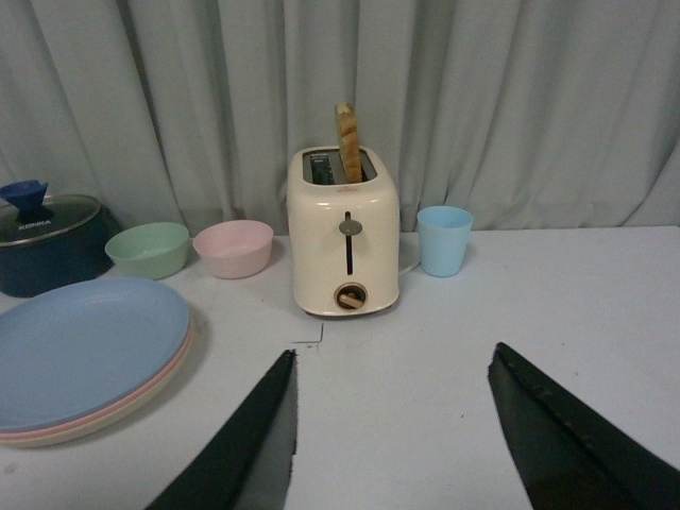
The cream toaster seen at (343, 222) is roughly 12.4 centimetres across.
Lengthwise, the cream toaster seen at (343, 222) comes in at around 19.2 centimetres.
